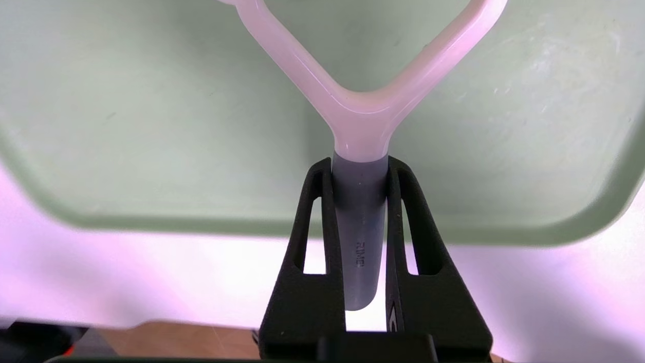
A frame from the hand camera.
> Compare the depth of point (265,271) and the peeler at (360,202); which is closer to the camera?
the peeler at (360,202)
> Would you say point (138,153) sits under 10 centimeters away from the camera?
no
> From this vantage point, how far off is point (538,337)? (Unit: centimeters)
26.5 centimeters
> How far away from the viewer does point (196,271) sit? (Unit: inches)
11.1 inches
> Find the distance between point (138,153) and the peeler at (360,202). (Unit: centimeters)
16.7 centimeters
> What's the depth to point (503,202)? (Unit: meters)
0.195 meters
